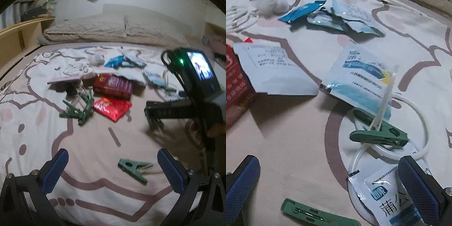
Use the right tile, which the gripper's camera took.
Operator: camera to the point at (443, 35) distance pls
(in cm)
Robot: 29.3 cm
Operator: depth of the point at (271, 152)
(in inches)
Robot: 4.5 in
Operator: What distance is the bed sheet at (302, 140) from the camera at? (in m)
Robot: 0.125 m
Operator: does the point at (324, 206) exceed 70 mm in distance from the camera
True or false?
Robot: true
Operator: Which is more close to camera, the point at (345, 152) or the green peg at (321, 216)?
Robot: the green peg at (321, 216)
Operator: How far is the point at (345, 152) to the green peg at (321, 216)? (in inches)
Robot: 2.2 in
